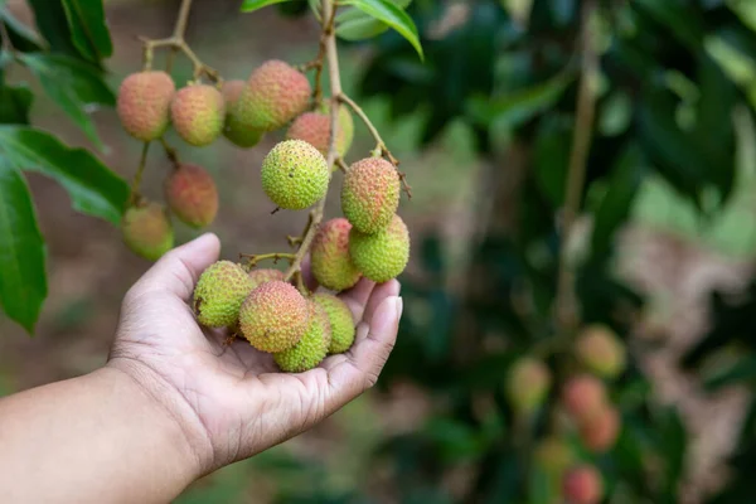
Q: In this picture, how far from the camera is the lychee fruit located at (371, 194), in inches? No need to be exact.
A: roughly 21 inches
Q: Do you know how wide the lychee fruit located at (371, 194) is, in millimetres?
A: roughly 25 millimetres
